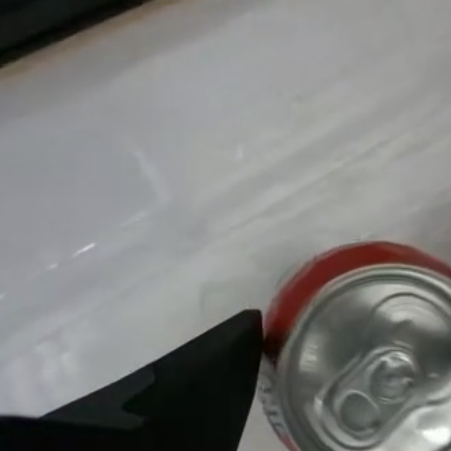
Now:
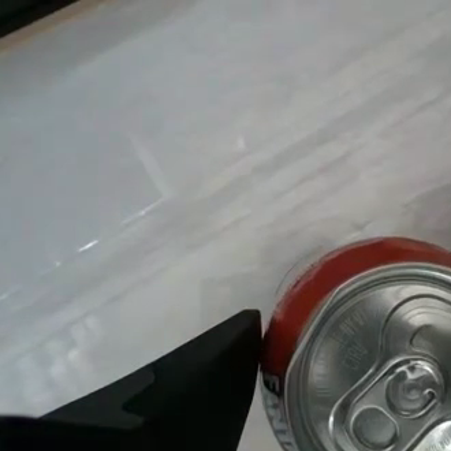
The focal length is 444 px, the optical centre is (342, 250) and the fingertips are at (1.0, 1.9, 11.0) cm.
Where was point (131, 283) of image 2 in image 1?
[129, 287]
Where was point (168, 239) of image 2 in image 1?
[166, 244]
